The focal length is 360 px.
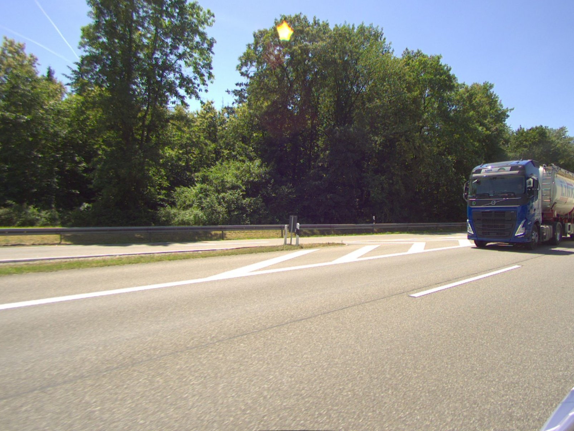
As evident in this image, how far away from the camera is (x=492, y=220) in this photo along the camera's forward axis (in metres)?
14.9

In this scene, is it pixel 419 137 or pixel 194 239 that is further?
pixel 419 137

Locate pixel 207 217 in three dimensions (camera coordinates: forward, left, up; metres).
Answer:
(29.04, 6.43, -0.18)

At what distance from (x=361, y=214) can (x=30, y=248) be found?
27390 millimetres

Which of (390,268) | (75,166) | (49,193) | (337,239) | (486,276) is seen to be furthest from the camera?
(75,166)

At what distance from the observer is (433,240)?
62.2 feet

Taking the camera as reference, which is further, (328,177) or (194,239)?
(328,177)

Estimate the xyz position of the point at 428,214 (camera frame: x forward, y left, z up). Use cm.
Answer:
(4086, -1646, 15)

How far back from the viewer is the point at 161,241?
61.0 feet

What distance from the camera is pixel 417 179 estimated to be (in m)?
39.6

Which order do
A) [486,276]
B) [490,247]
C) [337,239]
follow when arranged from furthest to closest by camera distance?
1. [337,239]
2. [490,247]
3. [486,276]

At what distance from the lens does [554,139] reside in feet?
197

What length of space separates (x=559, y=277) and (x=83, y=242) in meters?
19.1

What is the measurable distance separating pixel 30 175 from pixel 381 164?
103 ft

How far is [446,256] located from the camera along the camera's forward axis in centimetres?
1166

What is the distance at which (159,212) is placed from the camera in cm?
2880

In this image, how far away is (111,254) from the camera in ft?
43.8

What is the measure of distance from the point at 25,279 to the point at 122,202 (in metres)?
22.9

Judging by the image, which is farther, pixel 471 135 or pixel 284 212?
pixel 471 135

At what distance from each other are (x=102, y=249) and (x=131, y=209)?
580 inches

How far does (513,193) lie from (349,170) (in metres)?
18.6

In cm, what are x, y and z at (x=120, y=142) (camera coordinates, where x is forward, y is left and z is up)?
(2942, 1352, 572)

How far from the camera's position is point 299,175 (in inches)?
1501
